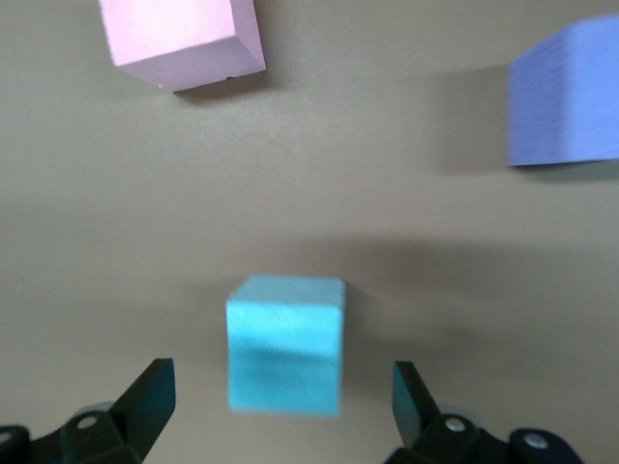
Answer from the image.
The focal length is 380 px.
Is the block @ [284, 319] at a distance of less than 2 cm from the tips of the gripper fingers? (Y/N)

N

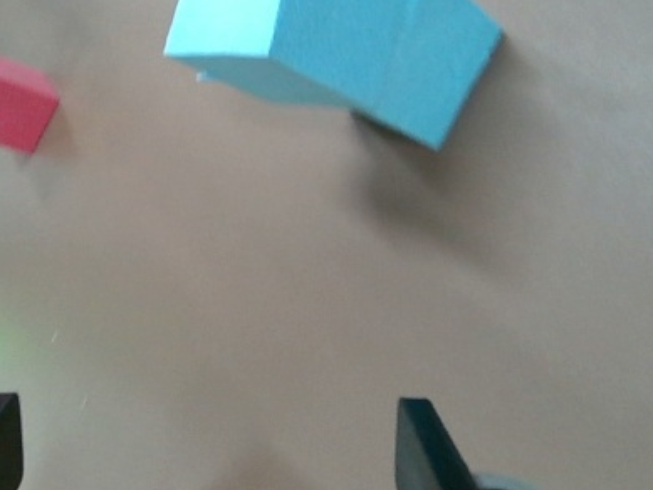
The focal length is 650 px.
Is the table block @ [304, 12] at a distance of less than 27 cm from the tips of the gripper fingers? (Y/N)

Y

